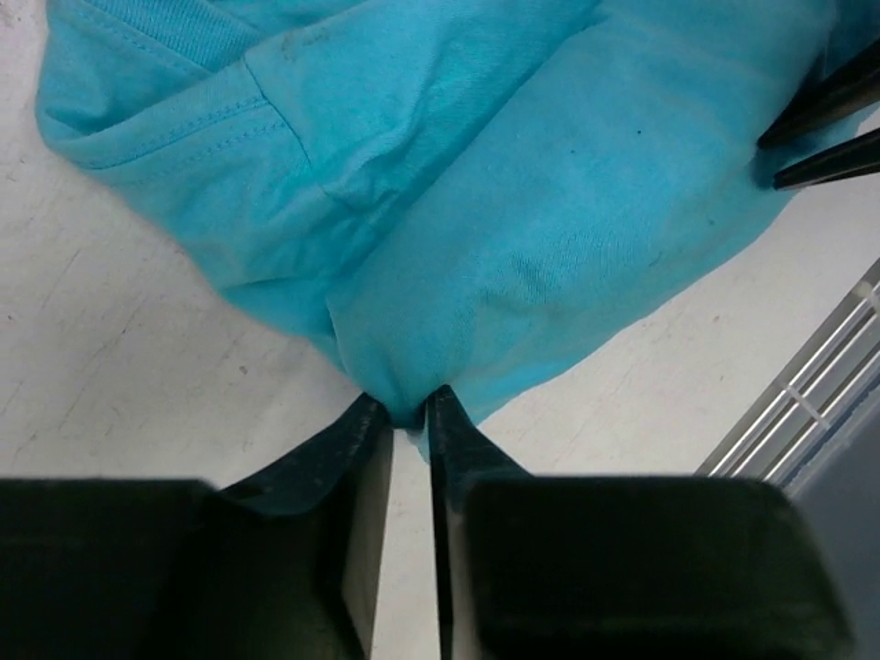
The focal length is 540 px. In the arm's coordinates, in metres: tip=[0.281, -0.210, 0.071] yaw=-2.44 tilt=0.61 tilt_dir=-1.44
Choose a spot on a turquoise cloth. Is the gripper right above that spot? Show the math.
Turquoise cloth: pixel (450, 191)
Going straight down, the gripper lands at: (410, 395)
Gap right in the picture ≈ 0.016 m
Gap up in the picture ≈ 0.053 m
Picture right, in the arm's axes = (cos(yaw), sin(yaw)) = (cos(-2.44), sin(-2.44)) = (-0.764, -0.645)
Picture up, in the arm's axes = (-sin(yaw), cos(yaw)) = (0.645, -0.764)
Move = gap right × picture right + gap up × picture up = 0.016 × (-0.764, -0.645) + 0.053 × (0.645, -0.764) = (0.022, -0.051) m
Goal = tip + move = (0.281, -0.210) + (0.022, -0.051) = (0.303, -0.261) m
Length of the move = √(0.022² + (-0.051)²) = 0.056 m
Lined up (within 0.02 m)? 0.056 ≥ 0.02, so no
